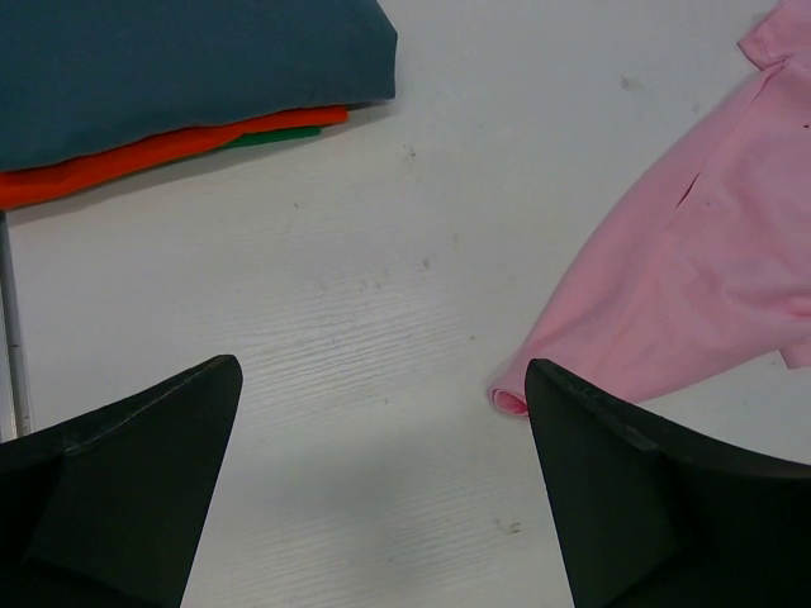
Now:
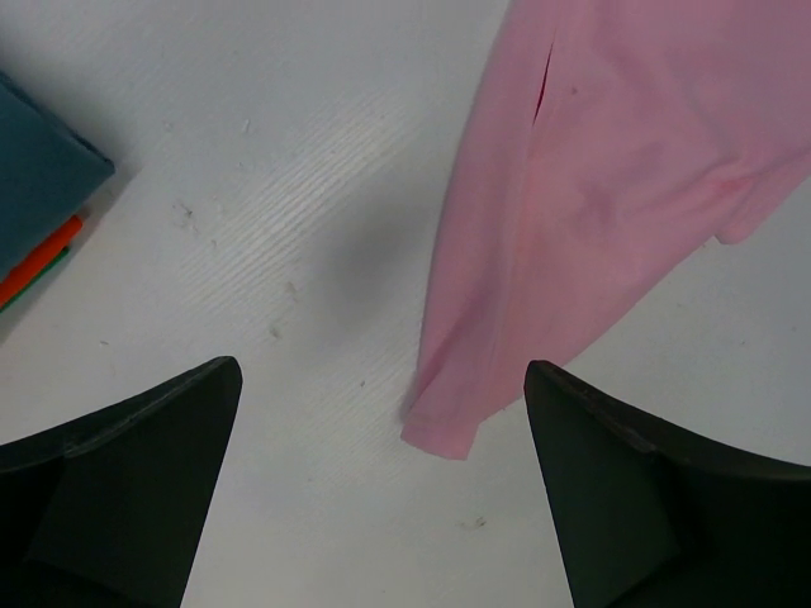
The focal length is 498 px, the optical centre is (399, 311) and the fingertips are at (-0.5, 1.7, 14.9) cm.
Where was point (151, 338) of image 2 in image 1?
[332, 219]
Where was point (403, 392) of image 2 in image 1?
[504, 357]
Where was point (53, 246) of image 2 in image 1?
[312, 117]
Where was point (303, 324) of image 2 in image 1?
[450, 267]
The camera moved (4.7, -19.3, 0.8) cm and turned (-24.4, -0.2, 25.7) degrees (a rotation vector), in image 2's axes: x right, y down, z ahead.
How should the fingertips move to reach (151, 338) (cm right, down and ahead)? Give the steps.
Match in image 1: (332, 219)
Lens distortion: small
Without the rotation = (332, 219) rotated by (24.4, 0.2, -25.7) degrees = (230, 22)
Disparity in y = 22 - 338 = -316 px
Pixels from centre = 22 - 311 = -289 px
Depth = (focal length · move down - pixels from centre · move ahead) / disparity = (498 · (-19.3) - (-289) · 0.8) / (-316) = (-9611.4 - (-231.2)) / (-316) = -9380.2 / (-316) = 29.7 cm
Right of the camera ≈ -15.0 cm
Down from the camera ≈ 1.7 cm
From the fingertips = (right, down, depth) - fingertips = (-15.0, 1.7, 29.7) - (-0.5, 1.7, 14.9) = (-14.5, 0.0, 14.8) cm
Between the fingers? no
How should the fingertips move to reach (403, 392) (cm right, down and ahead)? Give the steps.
Match in image 1: (504, 357)
Lens distortion: small
Without the rotation = (504, 357) rotated by (24.4, 0.2, -25.7) degrees = (474, 89)
Disparity in y = 89 - 392 = -303 px
Pixels from centre = 89 - 311 = -222 px
Depth = (focal length · move down - pixels from centre · move ahead) / disparity = (498 · (-19.3) - (-222) · 0.8) / (-303) = (-9611.4 - (-177.6)) / (-303) = -9433.8 / (-303) = 31.1 cm
Right of the camera = (x - centre x) · depth / focal length = (403 - 399) · 31.1 / 498 = 0.2 cm
Down from the camera = (y - centre y) · depth / focal length = (392 - 311) · 31.1 / 498 = 5.1 cm
From the fingertips = (right, down, depth) - fingertips = (0.2, 5.1, 31.1) - (-0.5, 1.7, 14.9) = (0.7, 3.4, 16.2) cm
Between the fingers? no
